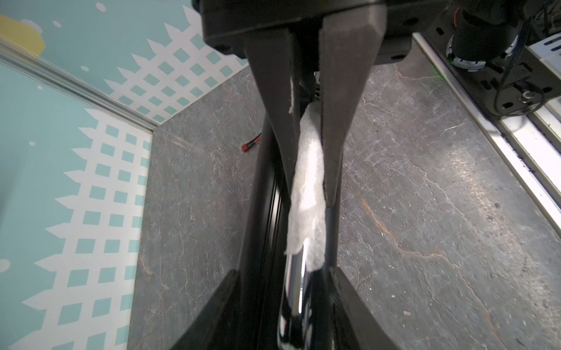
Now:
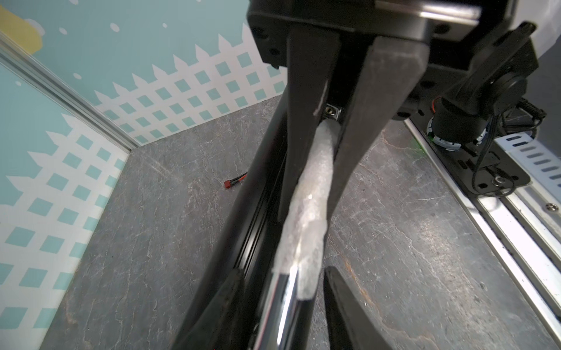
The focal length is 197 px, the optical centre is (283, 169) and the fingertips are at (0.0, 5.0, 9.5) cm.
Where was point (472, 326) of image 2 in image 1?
[483, 240]
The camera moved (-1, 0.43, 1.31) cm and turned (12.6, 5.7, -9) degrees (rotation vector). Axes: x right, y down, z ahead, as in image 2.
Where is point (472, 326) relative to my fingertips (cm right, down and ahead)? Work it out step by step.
In image 1: (483, 240)
Lens distortion: small
With the camera's turn undone = (483, 240) rotated by (-12.6, -5.7, 9) degrees = (451, 316)
Shift in x = 451 − 472 = -21 px
Pixels from centre = 451 − 283 = 168 px
Depth = (focal length × move right − pixels from centre × move ahead) ÷ shift = (197 × (-1) − 168 × 1.31) ÷ (-21) = (-197 − 220.08) ÷ (-21) = -417.08 ÷ (-21) = 19.9 cm
Right of the camera ≈ 19.1 cm
Down from the camera ≈ 14.9 cm
From the fingertips = (right, down, depth) − fingertips = (19.1, 14.9, 19.9) − (0.0, 5.0, 9.5) = (19.1, 9.9, 10.4) cm
Would the fingertips close on that exact spot? no
